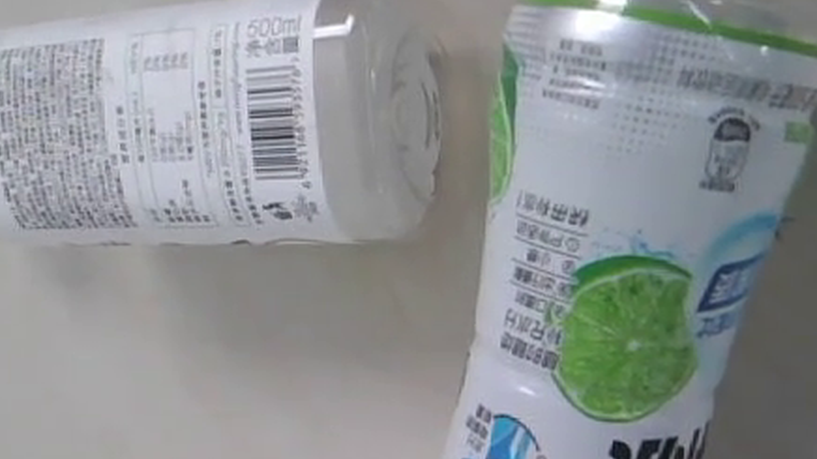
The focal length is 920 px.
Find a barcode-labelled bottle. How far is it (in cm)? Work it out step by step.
Position in the image: (255, 118)
Opposite edges: (149, 10), (153, 243)
Apparent span = √((153 - 149)² + (243 - 10)²) = 233 px
Actual span ≈ 5.7 cm
Depth = focal length × actual span / apparent span = 920 × 5.7 / 233 = 22.5 cm
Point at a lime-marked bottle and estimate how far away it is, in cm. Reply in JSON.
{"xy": [651, 115], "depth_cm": 17.5}
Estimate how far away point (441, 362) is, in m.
0.277
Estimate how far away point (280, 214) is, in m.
0.218
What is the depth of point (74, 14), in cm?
30.7
